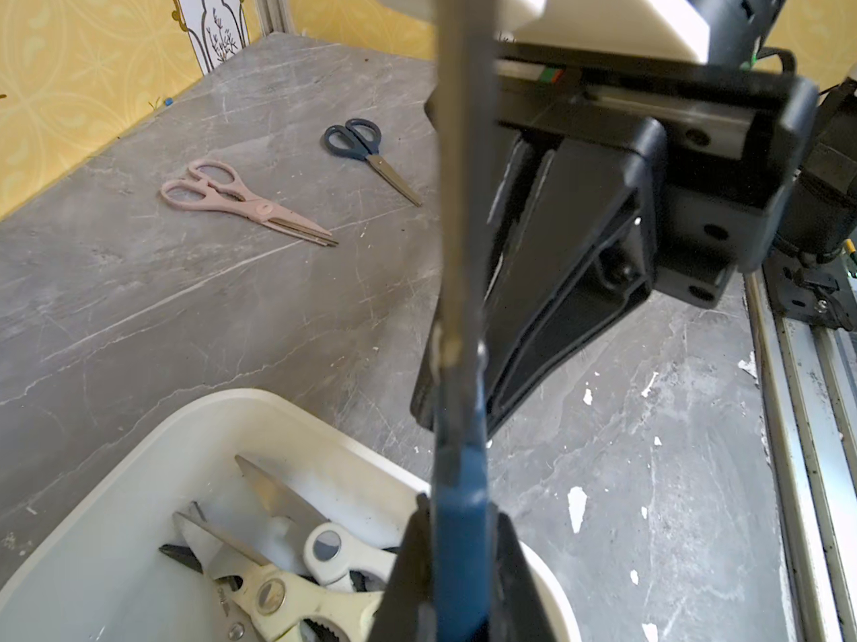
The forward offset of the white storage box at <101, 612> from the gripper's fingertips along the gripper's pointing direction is 0.08m.
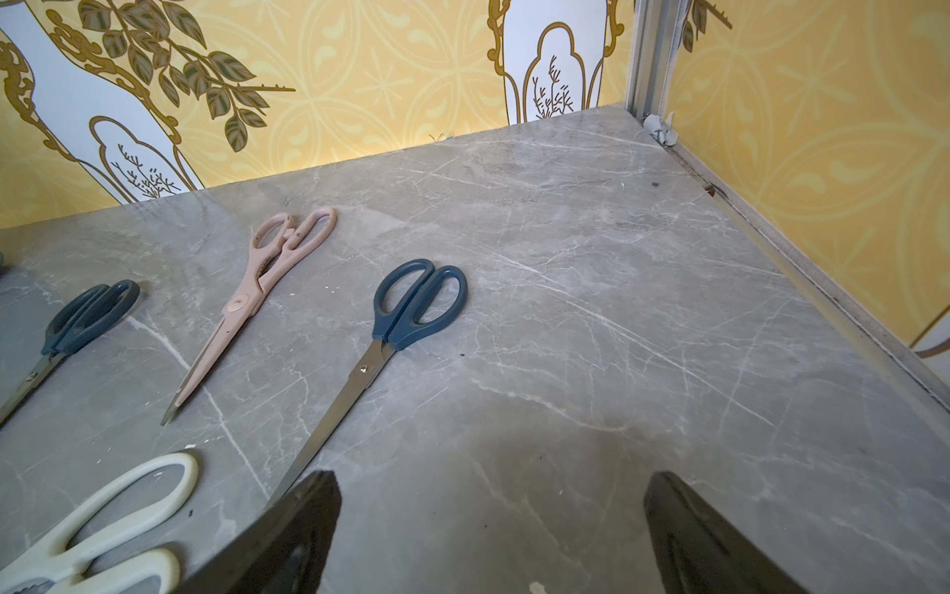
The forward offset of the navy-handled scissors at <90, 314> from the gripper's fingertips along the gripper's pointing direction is 0.18m.
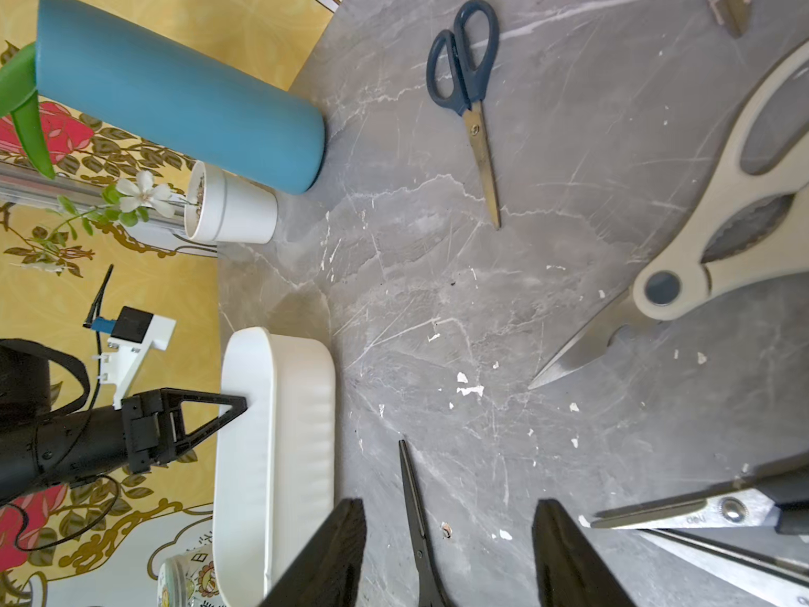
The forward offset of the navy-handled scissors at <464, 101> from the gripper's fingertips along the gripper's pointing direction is 0.23m.
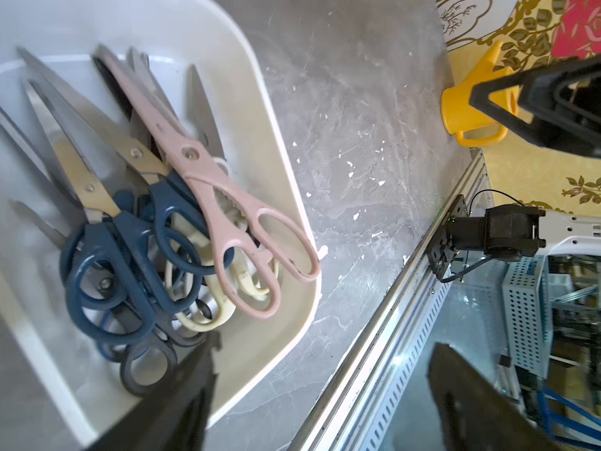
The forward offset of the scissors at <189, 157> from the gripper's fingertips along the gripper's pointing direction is 0.12m.
